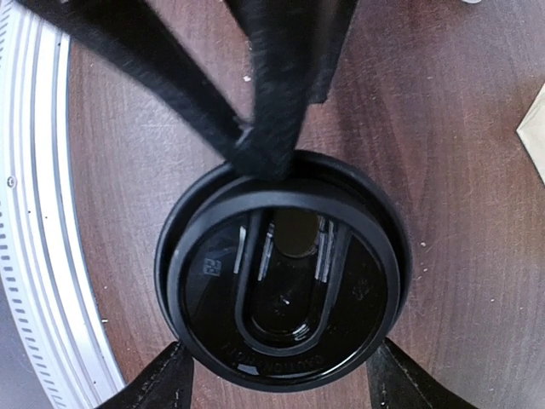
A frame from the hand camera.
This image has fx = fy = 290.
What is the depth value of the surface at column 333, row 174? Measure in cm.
8.6 cm.

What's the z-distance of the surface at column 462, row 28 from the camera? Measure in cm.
19.1 cm.

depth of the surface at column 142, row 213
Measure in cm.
19.9 cm.

